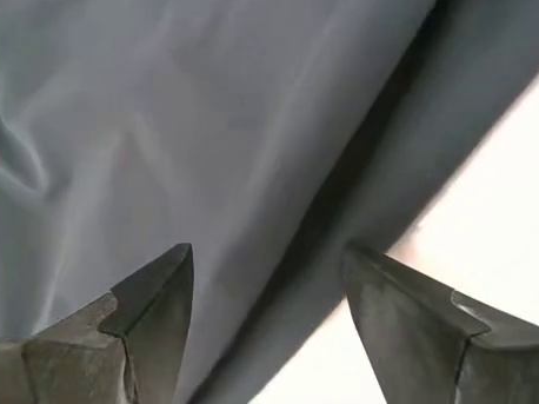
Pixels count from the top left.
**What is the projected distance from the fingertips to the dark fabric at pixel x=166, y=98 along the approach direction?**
Looking down the gripper's axis, the fingertips are behind the dark fabric at pixel x=166, y=98 by 6.3 centimeters.

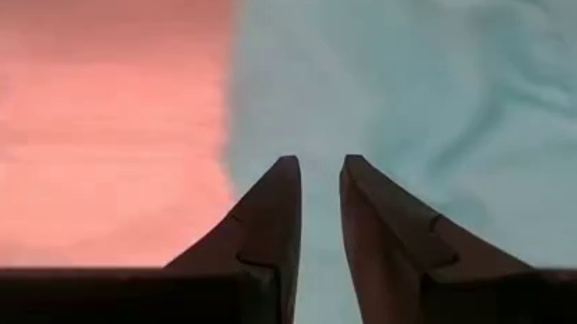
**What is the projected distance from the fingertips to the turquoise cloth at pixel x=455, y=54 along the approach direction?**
Looking down the gripper's axis, the fingertips are behind the turquoise cloth at pixel x=455, y=54 by 15.2 centimeters.

